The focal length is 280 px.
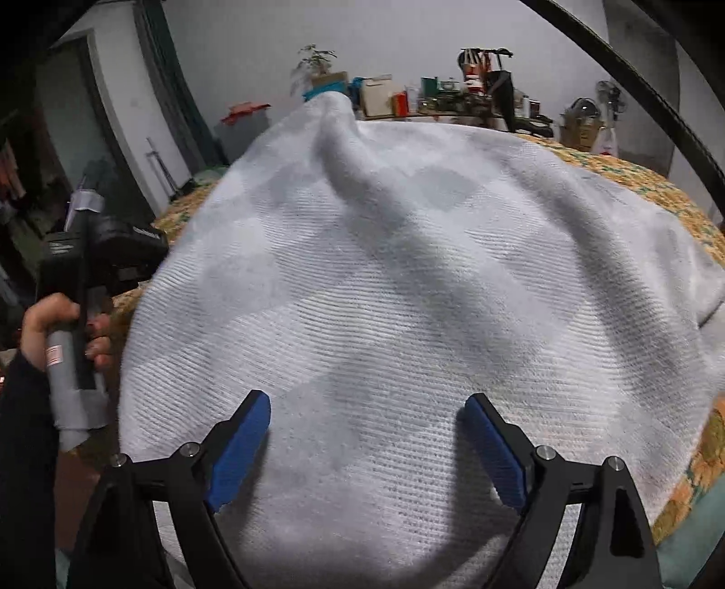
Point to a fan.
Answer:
[609, 97]

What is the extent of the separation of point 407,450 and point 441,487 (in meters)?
0.02

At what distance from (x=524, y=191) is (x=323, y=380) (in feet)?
0.61

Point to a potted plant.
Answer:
(316, 61)

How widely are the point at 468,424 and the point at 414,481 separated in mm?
31

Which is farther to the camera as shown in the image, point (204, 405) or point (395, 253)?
point (395, 253)

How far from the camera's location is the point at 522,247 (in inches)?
5.47

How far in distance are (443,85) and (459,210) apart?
2457 mm

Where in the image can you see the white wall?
(254, 41)

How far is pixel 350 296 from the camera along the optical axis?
0.465 feet

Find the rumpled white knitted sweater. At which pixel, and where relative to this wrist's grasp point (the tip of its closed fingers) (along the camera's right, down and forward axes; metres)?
[389,290], offset (0.011, -0.047, 0.012)

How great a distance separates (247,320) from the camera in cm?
13.8

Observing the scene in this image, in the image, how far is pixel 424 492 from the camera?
0.283 feet

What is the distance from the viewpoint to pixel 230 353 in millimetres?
127

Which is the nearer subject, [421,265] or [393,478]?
[393,478]

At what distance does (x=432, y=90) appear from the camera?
1.72 meters

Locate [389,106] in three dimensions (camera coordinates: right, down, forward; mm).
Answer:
(192, -1647, 1769)

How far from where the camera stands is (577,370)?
0.320ft

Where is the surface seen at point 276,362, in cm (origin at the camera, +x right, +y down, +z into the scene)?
(-4.3, 2.4, 12.5)

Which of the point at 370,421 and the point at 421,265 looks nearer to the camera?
the point at 370,421

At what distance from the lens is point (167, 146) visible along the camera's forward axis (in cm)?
170.6
